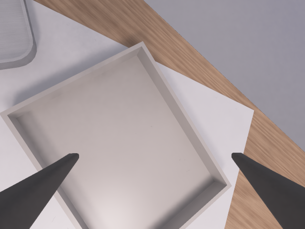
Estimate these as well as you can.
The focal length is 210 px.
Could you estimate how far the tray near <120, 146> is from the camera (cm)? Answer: 26.1
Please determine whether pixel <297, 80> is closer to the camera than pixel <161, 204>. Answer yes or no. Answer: No.
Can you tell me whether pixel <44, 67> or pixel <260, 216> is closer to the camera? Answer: pixel <44, 67>
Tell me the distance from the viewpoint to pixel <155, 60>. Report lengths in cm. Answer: 29.5
